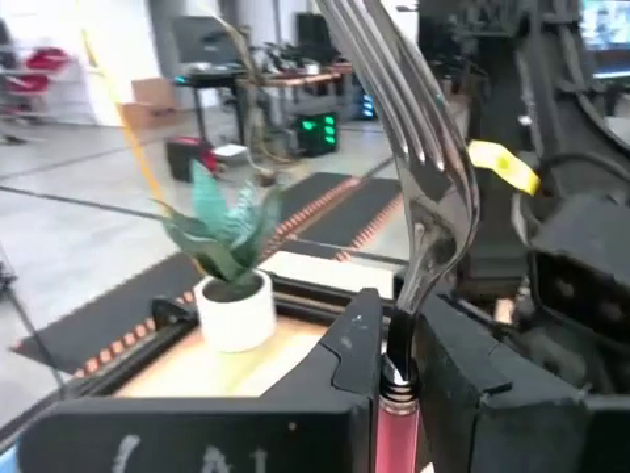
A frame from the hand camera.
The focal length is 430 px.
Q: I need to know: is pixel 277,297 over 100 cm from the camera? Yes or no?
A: no
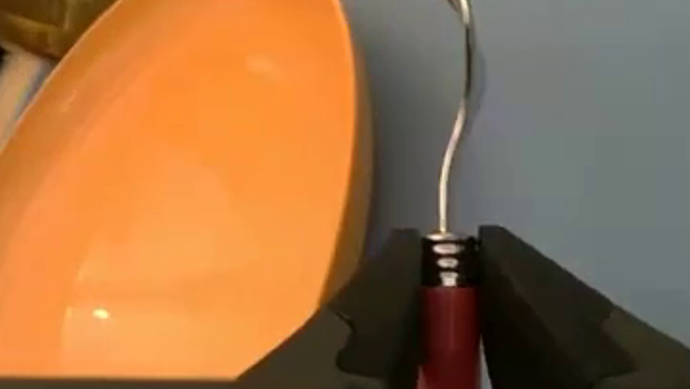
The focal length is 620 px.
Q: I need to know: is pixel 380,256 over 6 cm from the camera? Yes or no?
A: yes
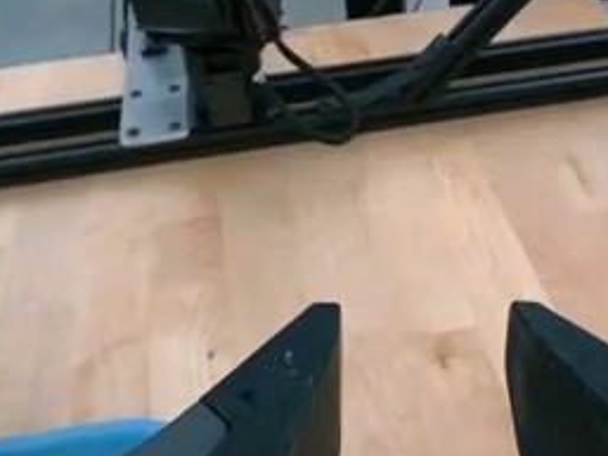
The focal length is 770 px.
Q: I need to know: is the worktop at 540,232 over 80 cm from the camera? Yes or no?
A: no
